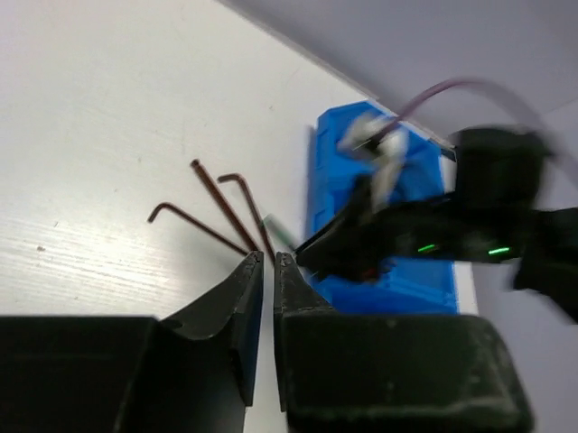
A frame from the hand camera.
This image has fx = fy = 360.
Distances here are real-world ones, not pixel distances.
The Euclidean distance from the spot at pixel (556, 28) to the spot at pixel (300, 161) measures 557 millimetres.
In this image, the depth of the spot at pixel (360, 234) is roughly 334 millimetres.
Comparing the spot at pixel (556, 28) with the spot at pixel (265, 399), the object at greater depth is the spot at pixel (556, 28).
From where the picture was taken, the spot at pixel (300, 161) is about 615 millimetres away.
The distance between the lens and the spot at pixel (76, 250) is 381 millimetres.
